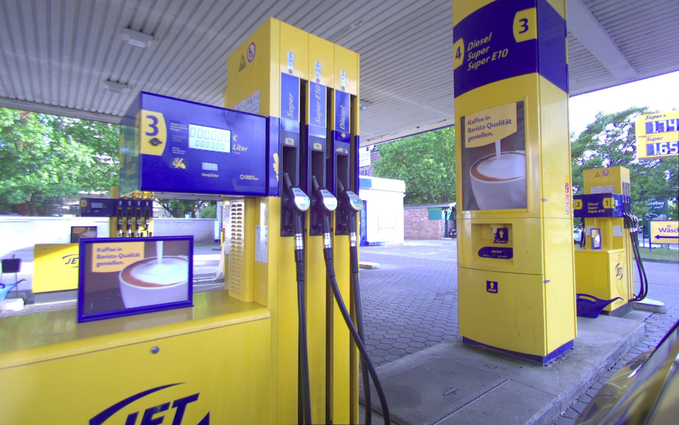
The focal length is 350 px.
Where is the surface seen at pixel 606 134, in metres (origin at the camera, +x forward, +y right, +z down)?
(24.06, 18.62, -4.86)

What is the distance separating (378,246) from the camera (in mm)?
22976

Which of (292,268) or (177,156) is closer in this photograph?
(177,156)

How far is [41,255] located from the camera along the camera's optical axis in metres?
6.35

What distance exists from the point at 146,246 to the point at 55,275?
1.70 m

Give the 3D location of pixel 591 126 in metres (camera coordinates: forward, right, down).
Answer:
(23.04, 16.85, -5.18)

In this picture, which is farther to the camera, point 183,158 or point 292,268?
point 292,268

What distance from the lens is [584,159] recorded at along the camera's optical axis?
2390 centimetres

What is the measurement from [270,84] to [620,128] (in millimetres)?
30621

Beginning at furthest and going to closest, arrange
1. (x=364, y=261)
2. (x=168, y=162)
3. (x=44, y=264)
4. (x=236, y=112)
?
(x=364, y=261)
(x=44, y=264)
(x=236, y=112)
(x=168, y=162)

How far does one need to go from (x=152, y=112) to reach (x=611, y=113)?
2885 cm

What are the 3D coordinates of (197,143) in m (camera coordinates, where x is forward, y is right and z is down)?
(1.24, -0.49, -0.22)

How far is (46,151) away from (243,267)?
99.8 ft

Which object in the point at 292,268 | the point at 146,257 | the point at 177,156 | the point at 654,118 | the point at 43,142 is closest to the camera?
the point at 177,156

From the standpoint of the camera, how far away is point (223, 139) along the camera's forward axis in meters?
1.31

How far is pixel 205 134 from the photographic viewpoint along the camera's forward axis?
1.26m

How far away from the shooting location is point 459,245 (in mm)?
3826

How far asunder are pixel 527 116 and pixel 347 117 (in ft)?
7.17

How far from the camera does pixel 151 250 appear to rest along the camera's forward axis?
752 centimetres

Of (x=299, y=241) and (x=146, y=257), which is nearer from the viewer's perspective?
(x=146, y=257)

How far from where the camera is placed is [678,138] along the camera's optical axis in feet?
52.5

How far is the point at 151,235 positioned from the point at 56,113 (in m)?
6.16

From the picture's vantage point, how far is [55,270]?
648 centimetres
